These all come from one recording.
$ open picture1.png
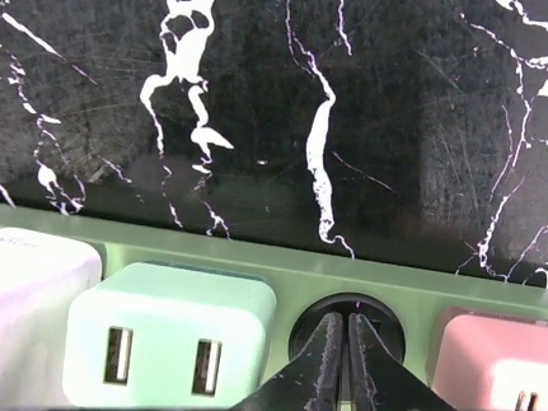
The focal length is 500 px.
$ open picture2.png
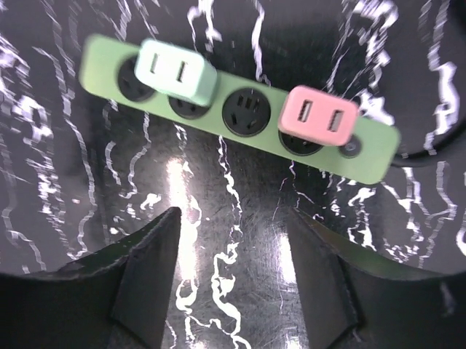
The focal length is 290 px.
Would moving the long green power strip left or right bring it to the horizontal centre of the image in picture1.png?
Left

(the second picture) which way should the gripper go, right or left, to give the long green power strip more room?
Right

